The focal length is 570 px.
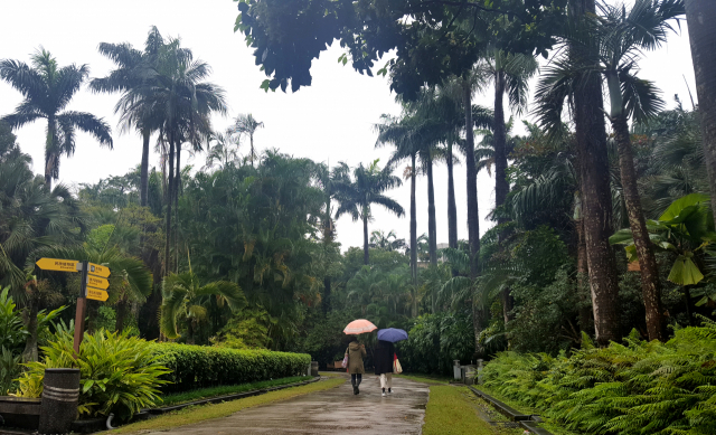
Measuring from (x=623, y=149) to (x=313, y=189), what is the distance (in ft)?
73.2

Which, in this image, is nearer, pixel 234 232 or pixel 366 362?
pixel 234 232

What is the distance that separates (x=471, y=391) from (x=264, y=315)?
13587mm

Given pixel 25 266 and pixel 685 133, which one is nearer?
pixel 685 133

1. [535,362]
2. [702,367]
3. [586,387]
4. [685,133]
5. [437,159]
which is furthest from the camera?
[437,159]

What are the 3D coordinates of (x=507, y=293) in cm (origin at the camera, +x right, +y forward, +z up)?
(579, 2195, -295)

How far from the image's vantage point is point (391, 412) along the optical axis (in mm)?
10641

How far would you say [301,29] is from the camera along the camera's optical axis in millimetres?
6578

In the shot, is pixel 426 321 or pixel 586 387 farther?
pixel 426 321

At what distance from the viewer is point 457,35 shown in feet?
26.0

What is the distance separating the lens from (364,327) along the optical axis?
63.7 feet

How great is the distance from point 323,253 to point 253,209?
6.84 metres

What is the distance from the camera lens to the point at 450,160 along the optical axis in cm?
4116

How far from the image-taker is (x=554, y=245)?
18.1 metres

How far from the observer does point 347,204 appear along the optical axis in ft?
197

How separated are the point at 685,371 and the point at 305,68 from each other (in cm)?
529

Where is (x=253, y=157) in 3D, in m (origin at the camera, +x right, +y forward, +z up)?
(-6.49, 35.09, 3.75)

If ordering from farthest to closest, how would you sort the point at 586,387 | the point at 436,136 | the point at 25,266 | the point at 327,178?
the point at 327,178 → the point at 436,136 → the point at 25,266 → the point at 586,387

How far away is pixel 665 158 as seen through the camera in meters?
15.2

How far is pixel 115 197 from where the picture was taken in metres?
45.5

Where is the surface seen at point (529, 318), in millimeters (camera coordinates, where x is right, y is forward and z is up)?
(5054, 16656, -2963)

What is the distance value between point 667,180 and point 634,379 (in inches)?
418

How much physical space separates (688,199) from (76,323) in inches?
434
